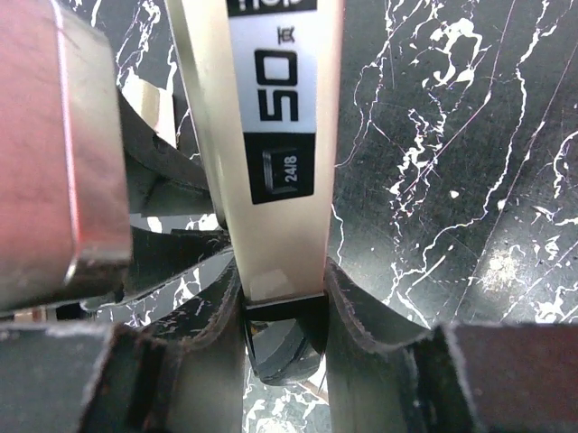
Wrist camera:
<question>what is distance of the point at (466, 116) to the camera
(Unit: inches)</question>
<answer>8.6 in</answer>
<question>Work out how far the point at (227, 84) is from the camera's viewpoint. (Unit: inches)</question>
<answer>2.6 in</answer>
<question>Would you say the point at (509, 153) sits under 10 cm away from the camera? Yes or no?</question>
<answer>no</answer>
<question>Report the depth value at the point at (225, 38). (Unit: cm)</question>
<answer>6.0 cm</answer>
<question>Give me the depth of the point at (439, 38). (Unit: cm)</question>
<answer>22.6 cm</answer>
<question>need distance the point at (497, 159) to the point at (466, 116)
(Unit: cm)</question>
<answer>3.2 cm</answer>
